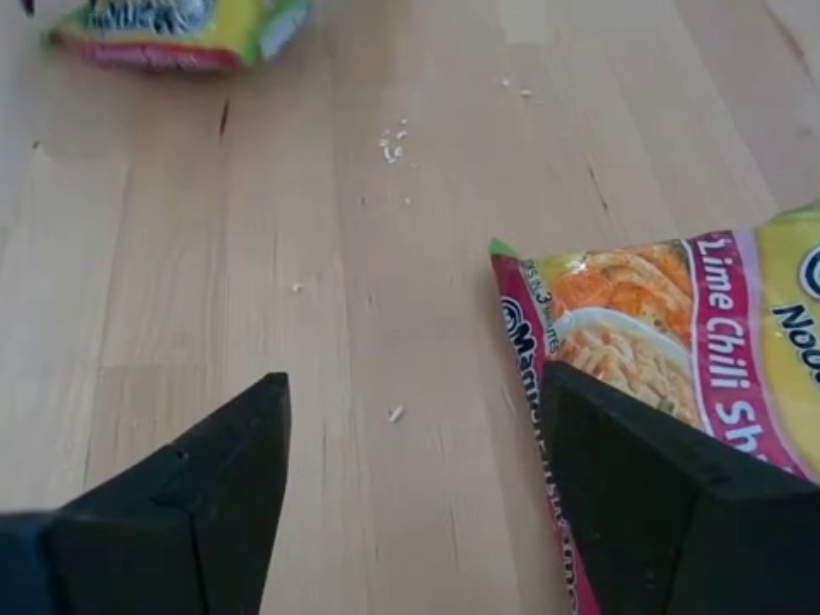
the Lime Chili Shrimp packet at (732, 323) lateral side vs the fingertips ... Right.
TCP approach offset of the Lime Chili Shrimp packet at (732, 323) ... 0.053 m.
